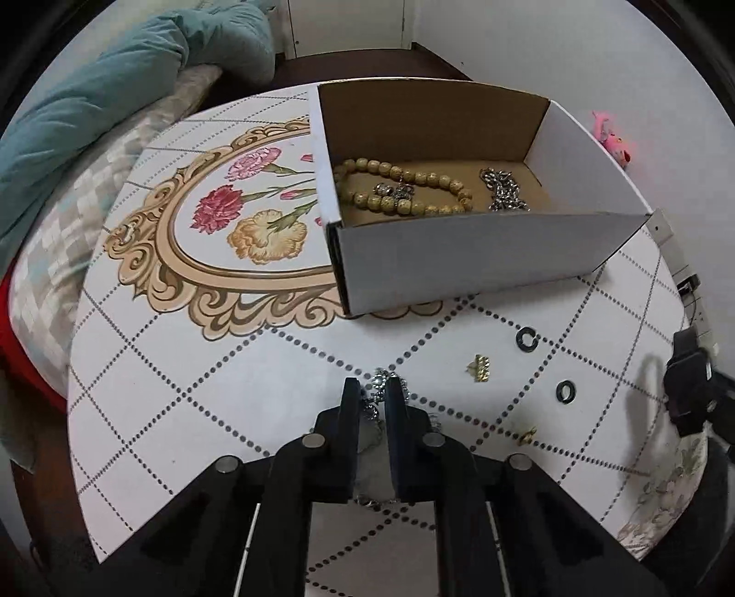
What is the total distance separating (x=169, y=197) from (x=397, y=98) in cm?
20.1

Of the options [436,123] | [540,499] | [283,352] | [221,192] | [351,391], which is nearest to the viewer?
[540,499]

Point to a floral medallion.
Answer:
(221, 221)

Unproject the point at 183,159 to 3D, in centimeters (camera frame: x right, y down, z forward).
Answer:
(-19.1, -15.6, 20.9)

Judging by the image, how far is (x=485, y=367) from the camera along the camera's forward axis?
0.440 ft

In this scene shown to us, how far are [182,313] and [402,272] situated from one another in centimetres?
13.4

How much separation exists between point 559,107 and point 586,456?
0.238m

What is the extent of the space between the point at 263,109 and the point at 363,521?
0.369m

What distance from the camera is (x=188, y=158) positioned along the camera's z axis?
209 mm

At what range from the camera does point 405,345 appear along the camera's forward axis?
0.140 meters

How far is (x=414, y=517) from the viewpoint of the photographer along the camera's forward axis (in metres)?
0.107

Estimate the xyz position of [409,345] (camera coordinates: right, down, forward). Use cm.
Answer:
(2.0, 1.7, 14.0)

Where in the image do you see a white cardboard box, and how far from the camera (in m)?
(483, 257), 0.112 m

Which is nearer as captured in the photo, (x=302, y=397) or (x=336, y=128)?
(x=302, y=397)

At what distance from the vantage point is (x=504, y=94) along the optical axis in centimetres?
13.7

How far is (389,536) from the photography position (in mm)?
103

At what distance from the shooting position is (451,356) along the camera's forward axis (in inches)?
5.41

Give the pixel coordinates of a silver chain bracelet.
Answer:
(379, 391)

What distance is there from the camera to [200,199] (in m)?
0.183

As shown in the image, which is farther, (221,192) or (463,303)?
(221,192)

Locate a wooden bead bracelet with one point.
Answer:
(404, 193)
